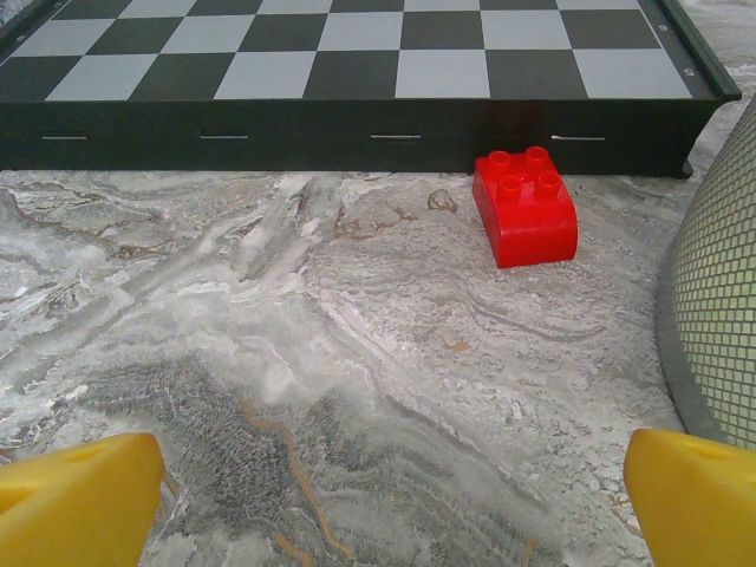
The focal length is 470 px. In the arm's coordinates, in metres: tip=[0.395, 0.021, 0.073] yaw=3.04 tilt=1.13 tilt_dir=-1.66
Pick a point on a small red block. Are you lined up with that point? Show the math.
Small red block: at (523, 200)
Spot straight below the gripper: (396, 521)
Error right in the image ≈ 0.054 m
Error up in the image ≈ 0.113 m
Image right, in the arm's axes = (cos(yaw), sin(yaw)) = (cos(3.04), sin(3.04)) = (-0.995, 0.101)
Image up, in the arm's axes = (-sin(yaw), cos(yaw)) = (-0.101, -0.995)
Move = error right × image right + error up × image up = 0.054 × (-0.995, 0.101) + 0.113 × (-0.101, -0.995) = (-0.065, -0.107) m
Goal = tip + move = (0.395, 0.021) + (-0.065, -0.107) = (0.330, -0.086) m
Distance to move = √((-0.065)² + (-0.107)²) = 0.125 m
Lined up (within 0.02 m)? 0.125 ≥ 0.02, so no
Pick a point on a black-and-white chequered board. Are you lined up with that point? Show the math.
Black-and-white chequered board: at (103, 50)
Spot straight below the gripper: (396, 521)
Error right in the image ≈ -0.146 m
Error up in the image ≈ 0.207 m
Image right, in the arm's axes = (cos(yaw), sin(yaw)) = (cos(3.04), sin(3.04)) = (-0.995, 0.101)
Image up, in the arm's axes = (-sin(yaw), cos(yaw)) = (-0.101, -0.995)
Move = error right × image right + error up × image up = -0.146 × (-0.995, 0.101) + 0.207 × (-0.101, -0.995) = (0.124, -0.221) m
Goal = tip + move = (0.395, 0.021) + (0.124, -0.221) = (0.519, -0.200) m
Distance to move = √(0.124² + (-0.221)²) = 0.253 m
Lined up (within 0.02 m)? 0.253 ≥ 0.02, so no
